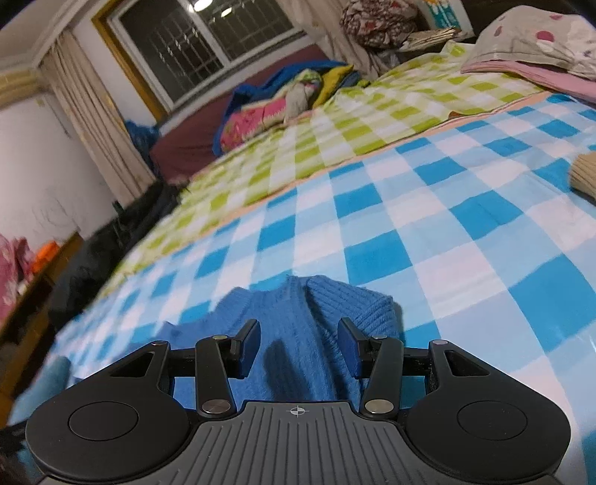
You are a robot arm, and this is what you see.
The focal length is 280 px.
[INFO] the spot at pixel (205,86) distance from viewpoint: 182 cm
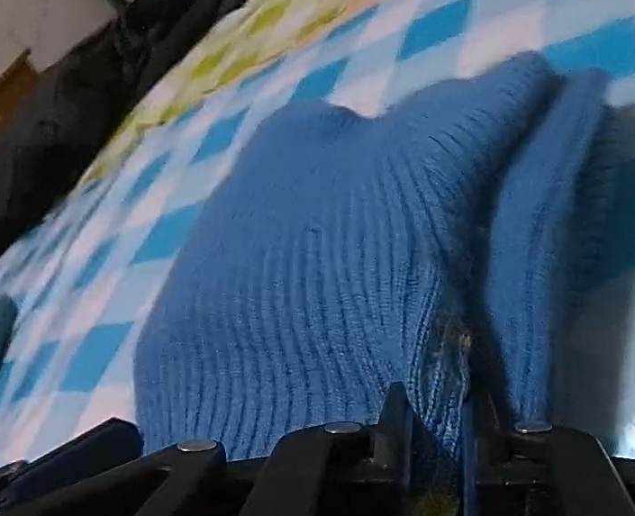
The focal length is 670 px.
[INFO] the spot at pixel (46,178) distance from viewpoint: 96 cm
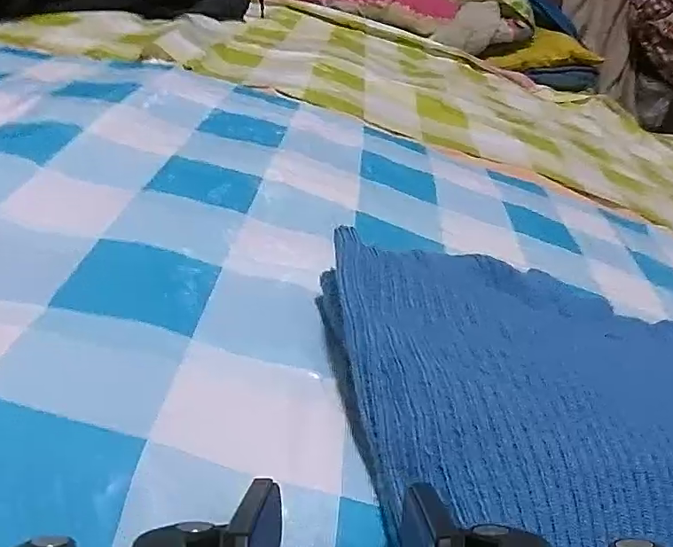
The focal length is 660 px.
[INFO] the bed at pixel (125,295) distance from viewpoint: 24 cm
